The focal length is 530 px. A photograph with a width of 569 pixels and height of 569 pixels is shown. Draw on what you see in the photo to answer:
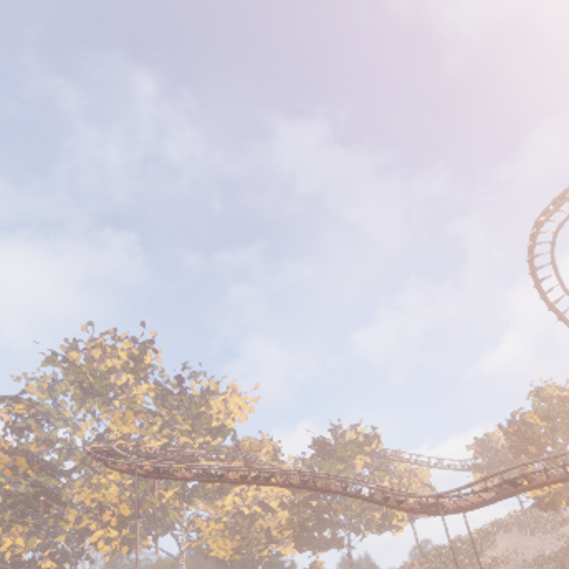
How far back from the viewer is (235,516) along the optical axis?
6502cm

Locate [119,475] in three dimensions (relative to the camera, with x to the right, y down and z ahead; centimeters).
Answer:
(-1784, 2096, 5778)

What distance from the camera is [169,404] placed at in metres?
66.7

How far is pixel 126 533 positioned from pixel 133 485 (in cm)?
681

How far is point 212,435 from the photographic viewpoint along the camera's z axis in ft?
220

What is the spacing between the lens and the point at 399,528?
2328 inches

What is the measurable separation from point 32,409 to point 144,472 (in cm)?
3564

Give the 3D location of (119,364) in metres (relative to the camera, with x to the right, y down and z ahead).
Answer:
(-21.81, 10.91, 70.75)

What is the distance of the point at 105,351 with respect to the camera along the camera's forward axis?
246 ft

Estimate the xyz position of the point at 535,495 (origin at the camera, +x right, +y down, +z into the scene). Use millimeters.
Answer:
(20363, 17271, 42407)

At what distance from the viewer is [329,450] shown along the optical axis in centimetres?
6177

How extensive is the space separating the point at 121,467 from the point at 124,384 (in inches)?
1271

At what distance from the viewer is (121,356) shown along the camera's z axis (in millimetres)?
72639

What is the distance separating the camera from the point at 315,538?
6096cm

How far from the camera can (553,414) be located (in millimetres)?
46336
